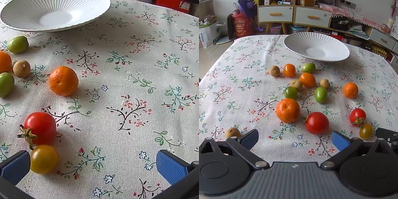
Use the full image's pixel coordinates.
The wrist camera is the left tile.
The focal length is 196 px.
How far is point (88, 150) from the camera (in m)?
0.201
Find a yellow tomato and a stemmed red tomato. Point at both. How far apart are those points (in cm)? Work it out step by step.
Yellow tomato: pixel (44, 159), depth ≈ 17.2 cm
Stemmed red tomato: pixel (40, 128), depth ≈ 18.5 cm
Gap in the image plane ≈ 2.8 cm
Depth gap = 18.5 - 17.2 = 1.3 cm
Straight-line distance = √(gap in the image plane² + depth gap²) = √(2.8² + 1.3²) = 3.1 cm
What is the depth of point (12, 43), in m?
0.279
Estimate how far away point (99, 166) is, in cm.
19.1
